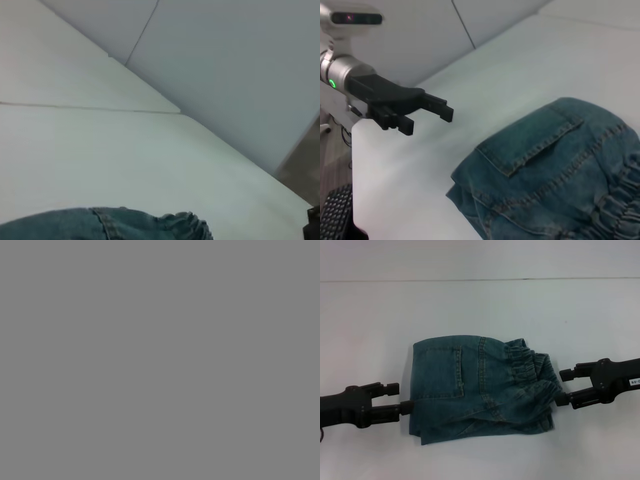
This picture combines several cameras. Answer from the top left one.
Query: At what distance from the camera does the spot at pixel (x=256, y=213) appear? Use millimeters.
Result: That's 671 mm.
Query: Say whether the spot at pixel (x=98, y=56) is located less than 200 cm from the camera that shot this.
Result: Yep
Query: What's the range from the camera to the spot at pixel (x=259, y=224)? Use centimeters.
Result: Looks like 64.4 cm.
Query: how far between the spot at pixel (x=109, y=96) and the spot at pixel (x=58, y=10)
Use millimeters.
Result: That's roughly 425 mm.
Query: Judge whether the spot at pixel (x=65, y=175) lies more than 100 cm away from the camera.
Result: Nope
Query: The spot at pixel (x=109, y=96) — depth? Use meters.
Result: About 0.801 m from the camera.
